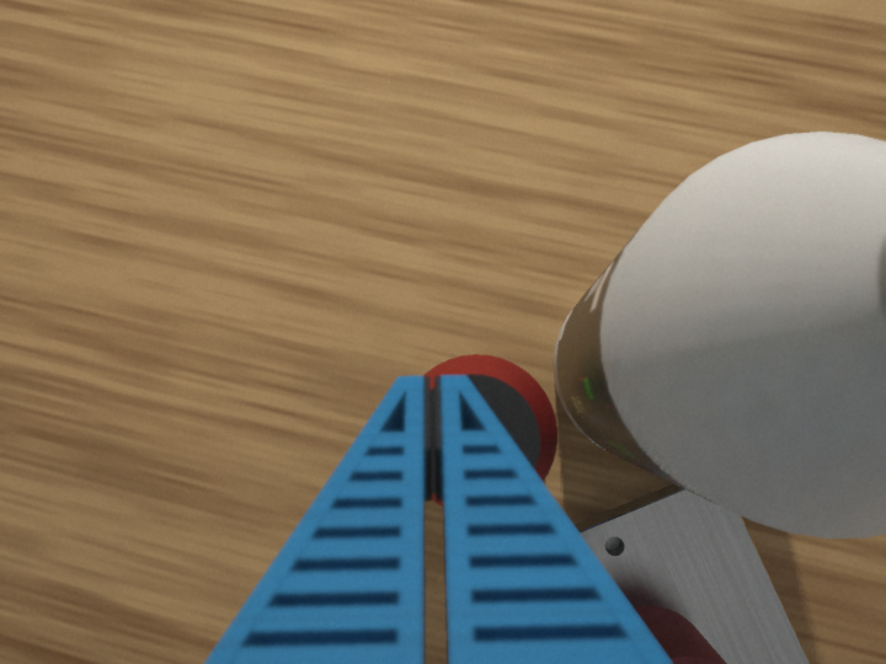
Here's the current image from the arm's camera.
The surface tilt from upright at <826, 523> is 30 degrees.
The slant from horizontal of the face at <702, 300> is 60 degrees.
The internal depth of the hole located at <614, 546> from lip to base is 0.9 cm.
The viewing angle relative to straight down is 7 degrees.
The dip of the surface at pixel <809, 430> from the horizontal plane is 60 degrees.
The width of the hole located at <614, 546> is 0.6 cm.
